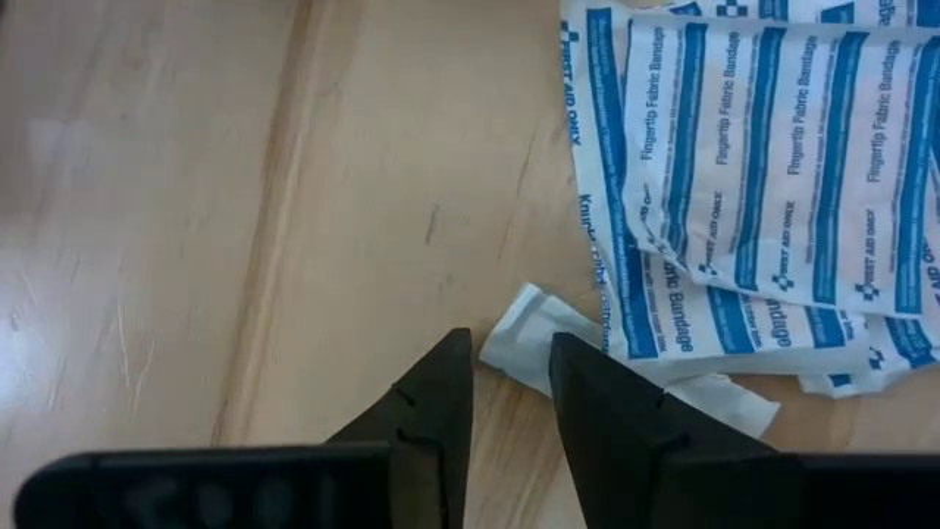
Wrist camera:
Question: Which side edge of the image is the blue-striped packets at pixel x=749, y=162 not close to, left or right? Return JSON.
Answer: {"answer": "left"}

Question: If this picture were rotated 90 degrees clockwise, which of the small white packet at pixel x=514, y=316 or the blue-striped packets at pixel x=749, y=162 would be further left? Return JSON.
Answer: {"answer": "the small white packet"}

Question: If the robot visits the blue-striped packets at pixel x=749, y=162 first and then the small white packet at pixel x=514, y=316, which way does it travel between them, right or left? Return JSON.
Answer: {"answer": "left"}

